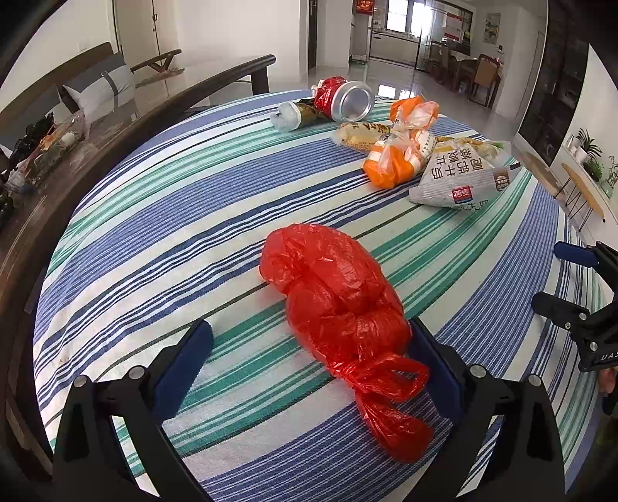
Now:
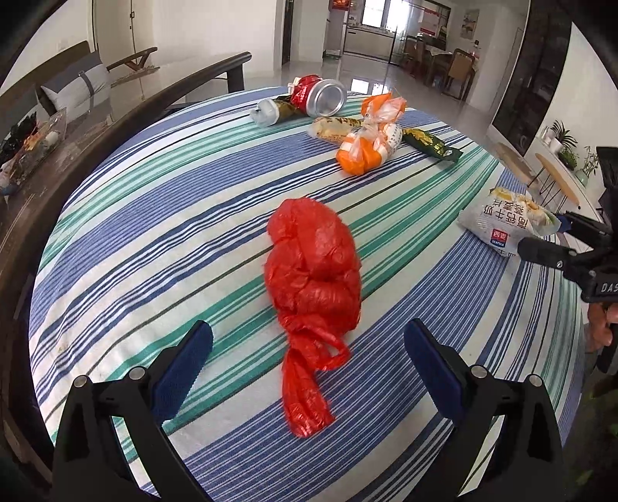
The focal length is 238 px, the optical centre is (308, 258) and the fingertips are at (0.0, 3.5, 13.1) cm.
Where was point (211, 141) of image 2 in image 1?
[228, 147]
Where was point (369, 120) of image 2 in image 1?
[400, 126]
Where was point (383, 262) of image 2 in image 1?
[415, 294]
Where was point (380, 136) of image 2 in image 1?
[412, 145]
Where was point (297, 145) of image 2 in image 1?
[321, 153]
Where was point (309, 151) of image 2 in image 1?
[333, 160]
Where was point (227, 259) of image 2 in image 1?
[234, 284]
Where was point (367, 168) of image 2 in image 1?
[398, 181]
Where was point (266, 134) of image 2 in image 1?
[287, 140]
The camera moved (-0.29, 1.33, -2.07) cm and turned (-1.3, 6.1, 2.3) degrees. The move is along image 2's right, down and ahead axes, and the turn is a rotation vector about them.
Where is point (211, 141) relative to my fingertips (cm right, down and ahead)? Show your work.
In image 1: (228, 147)
Lens distortion: too large to triangulate
Depth ≈ 22.7 cm
Right of the camera ≈ -10.8 cm
Down from the camera ≈ -13.1 cm
Offset = (right, down, depth) - fingertips = (-10.8, -13.1, 22.7) - (0.0, 3.5, 13.1) = (-10.8, -16.6, 9.6) cm
Between the fingers? no
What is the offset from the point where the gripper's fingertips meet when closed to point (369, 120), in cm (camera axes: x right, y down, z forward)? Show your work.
In image 1: (400, 126)
Lens distortion: too large to triangulate
Depth ≈ 19.6 cm
Right of the camera ≈ 5.9 cm
Down from the camera ≈ -13.4 cm
Offset = (right, down, depth) - fingertips = (5.9, -13.4, 19.6) - (0.0, 3.5, 13.1) = (5.9, -16.9, 6.5) cm
Between the fingers? no
